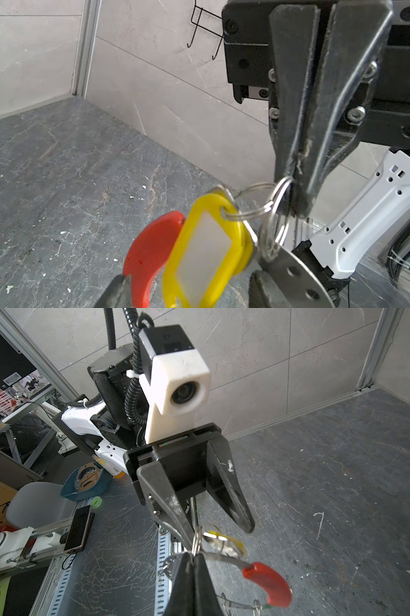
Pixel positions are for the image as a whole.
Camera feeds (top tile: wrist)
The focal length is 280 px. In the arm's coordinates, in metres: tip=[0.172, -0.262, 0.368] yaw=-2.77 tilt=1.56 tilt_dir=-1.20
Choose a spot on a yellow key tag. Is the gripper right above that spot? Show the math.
Yellow key tag: at (203, 261)
Spot straight below the gripper: (188, 292)
Error right in the picture ~ 0.000 m
Error up in the picture ~ 0.001 m
Picture right, in the arm's axes = (cos(yaw), sin(yaw)) = (cos(-2.77), sin(-2.77)) = (-0.932, -0.363)
Picture up, in the arm's axes = (-sin(yaw), cos(yaw)) = (0.363, -0.932)
Move = error right * picture right + error up * picture up = 0.000 * (-0.932, -0.363) + 0.001 * (0.363, -0.932) = (0.000, -0.001) m
Target = tip + move = (0.172, -0.262) + (0.000, -0.001) = (0.172, -0.263) m
Length of the move = sqrt(0.000**2 + (-0.001)**2) = 0.001 m
Lined up (within 0.02 m)? 0.001 < 0.02, so yes
